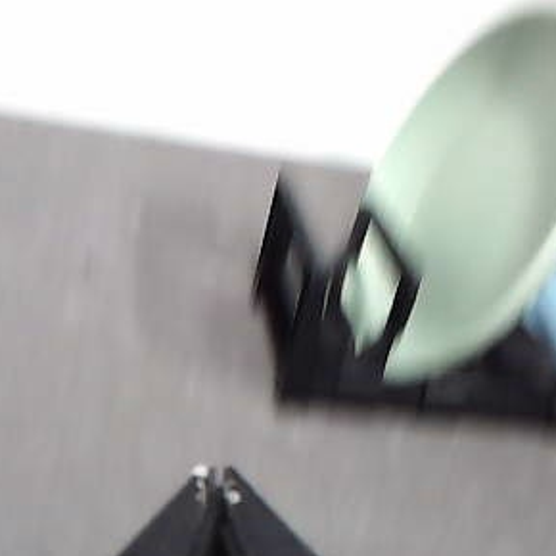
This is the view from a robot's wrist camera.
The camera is 241 mm above the table.
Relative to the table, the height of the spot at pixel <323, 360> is 23 mm.
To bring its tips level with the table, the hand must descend 154 mm.
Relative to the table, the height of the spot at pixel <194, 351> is 0 mm.
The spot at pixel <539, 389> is 20 mm above the table.
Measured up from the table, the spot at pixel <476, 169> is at 105 mm.
